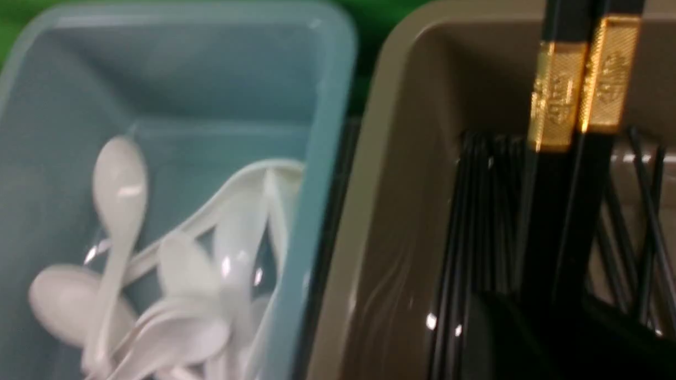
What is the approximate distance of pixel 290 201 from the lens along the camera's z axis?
0.883ft

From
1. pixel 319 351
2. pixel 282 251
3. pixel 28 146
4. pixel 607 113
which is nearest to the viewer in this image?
pixel 607 113

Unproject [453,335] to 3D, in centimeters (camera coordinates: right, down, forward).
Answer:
(6.0, 7.5, 25.8)

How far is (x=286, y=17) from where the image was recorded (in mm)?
259

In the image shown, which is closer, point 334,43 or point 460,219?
point 334,43

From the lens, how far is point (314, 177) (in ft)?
0.718

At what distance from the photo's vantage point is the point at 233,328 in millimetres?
281

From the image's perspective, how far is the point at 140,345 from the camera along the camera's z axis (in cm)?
29.6

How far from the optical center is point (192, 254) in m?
0.292

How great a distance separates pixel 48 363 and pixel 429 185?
265mm

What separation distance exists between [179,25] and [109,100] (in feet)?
0.331

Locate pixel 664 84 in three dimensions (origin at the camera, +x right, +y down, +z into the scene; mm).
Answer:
(154, -50, 236)

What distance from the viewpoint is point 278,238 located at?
0.266 meters

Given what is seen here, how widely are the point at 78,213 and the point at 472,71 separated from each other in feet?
0.868

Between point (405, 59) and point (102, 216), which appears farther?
point (102, 216)

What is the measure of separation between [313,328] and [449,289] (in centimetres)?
9.4

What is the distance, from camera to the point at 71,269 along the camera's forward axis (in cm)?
32.3

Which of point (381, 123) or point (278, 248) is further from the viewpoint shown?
point (278, 248)

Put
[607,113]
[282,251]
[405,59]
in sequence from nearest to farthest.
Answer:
[607,113] < [405,59] < [282,251]

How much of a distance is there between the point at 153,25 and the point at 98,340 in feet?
0.617

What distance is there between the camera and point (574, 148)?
98mm

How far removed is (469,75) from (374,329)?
134 millimetres

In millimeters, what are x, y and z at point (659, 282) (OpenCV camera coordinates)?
(153, 44, 238)
